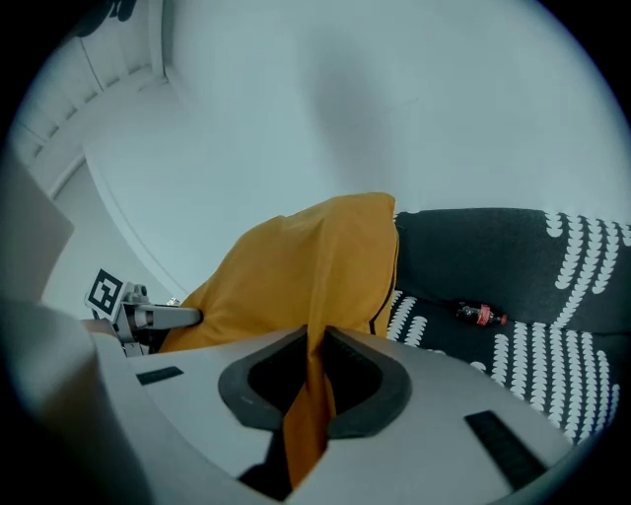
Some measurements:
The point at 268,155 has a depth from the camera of 0.702 meters.
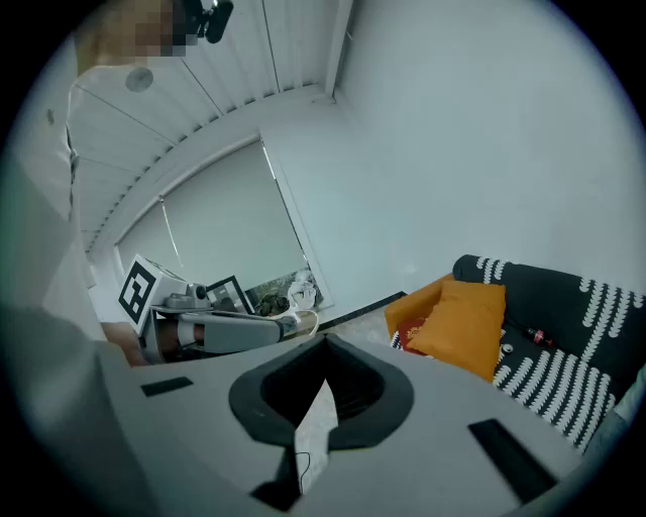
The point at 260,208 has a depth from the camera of 1.622 meters.
